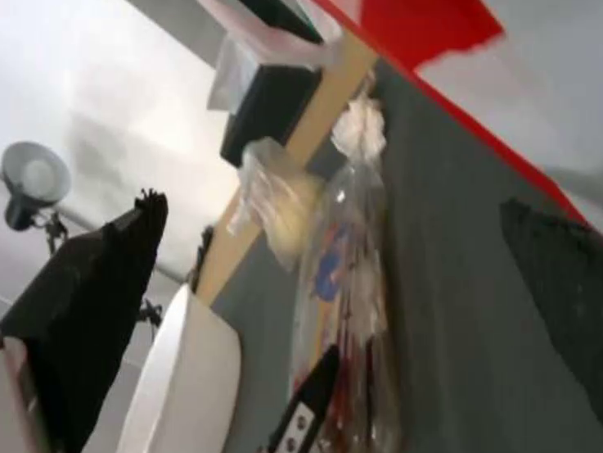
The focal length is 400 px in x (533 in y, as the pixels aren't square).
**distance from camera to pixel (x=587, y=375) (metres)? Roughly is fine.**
Roughly 0.09 m.

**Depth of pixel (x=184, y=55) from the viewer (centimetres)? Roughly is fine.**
About 82 cm from the camera.

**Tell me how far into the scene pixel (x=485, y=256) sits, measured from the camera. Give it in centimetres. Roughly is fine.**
Around 25 cm.

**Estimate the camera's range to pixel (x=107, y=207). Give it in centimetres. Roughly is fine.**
Pixel (x=107, y=207) sits about 109 cm away.

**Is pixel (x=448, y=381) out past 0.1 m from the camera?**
Yes.

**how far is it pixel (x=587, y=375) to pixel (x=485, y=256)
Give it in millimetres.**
Estimated: 165 mm.

